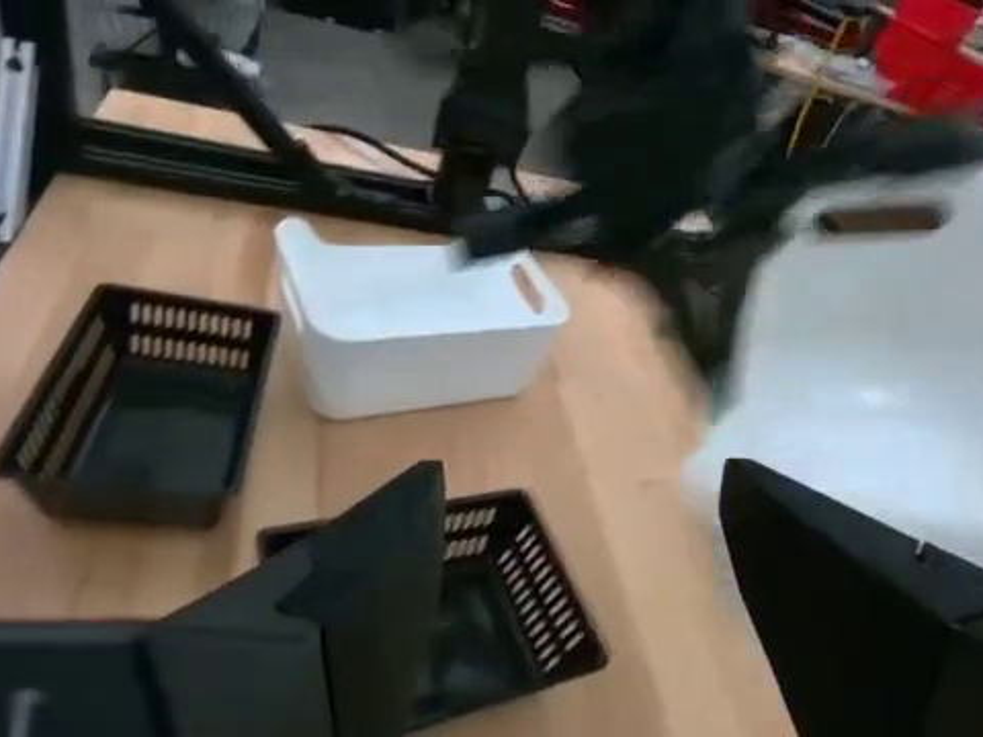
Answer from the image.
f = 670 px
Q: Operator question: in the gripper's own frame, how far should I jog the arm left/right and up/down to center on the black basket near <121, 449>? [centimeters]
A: Left 24.9cm; down 12.5cm.
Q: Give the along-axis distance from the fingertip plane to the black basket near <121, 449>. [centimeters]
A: ~25.4cm.
